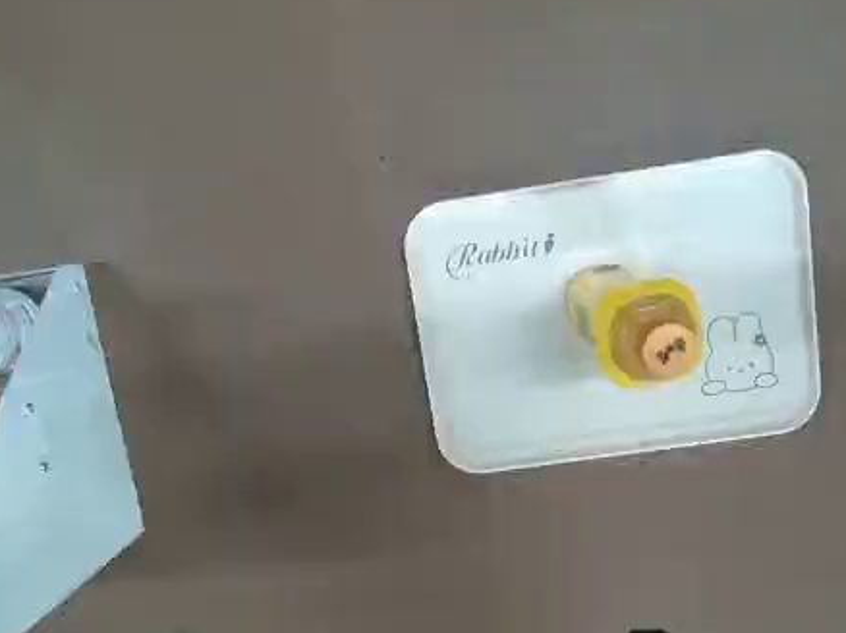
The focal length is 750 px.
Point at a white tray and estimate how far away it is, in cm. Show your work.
Pixel: (520, 396)
Opposite edges: (421, 345), (813, 285)
Span in the image = sqrt((813 - 421)^2 + (345 - 285)^2) = 397 px
Actual span ≈ 30.9 cm
Distance = focal length * actual span / span in the image = 750 * 30.9 / 397 = 58.4 cm
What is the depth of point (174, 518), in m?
0.650
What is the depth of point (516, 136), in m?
0.570
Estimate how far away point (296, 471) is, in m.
0.635
